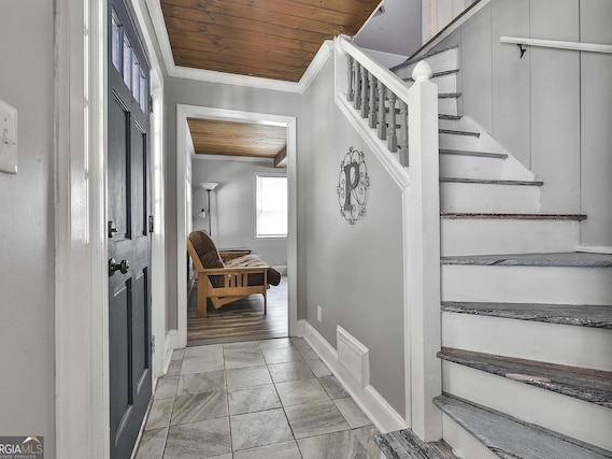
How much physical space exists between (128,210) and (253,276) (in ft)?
8.55

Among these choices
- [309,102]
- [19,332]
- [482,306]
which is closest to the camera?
[19,332]

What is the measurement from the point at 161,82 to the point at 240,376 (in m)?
2.38

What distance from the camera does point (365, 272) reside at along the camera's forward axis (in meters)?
1.99

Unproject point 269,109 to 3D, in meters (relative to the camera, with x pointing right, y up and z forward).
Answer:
(-0.37, 1.24, 3.29)

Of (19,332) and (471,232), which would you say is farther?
(471,232)

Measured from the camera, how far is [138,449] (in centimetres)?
166

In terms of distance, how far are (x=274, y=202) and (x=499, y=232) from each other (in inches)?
235

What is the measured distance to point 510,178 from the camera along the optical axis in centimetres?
204

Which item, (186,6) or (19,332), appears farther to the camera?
(186,6)

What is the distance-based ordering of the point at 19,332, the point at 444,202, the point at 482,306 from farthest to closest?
the point at 444,202 → the point at 482,306 → the point at 19,332

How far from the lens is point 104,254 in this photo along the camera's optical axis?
1.17 meters

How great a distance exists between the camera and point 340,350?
228 cm

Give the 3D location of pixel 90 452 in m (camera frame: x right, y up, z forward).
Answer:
(-0.66, -0.69, 1.02)

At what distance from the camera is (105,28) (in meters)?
1.20

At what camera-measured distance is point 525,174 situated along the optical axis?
1.98 metres

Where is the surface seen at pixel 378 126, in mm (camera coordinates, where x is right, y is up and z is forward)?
(424, 603, 1847)

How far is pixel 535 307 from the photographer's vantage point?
128cm

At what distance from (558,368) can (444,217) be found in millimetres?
715

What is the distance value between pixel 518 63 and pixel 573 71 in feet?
1.22

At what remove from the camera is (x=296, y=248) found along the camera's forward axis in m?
3.30

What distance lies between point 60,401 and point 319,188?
234cm

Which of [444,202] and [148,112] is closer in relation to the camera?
[444,202]
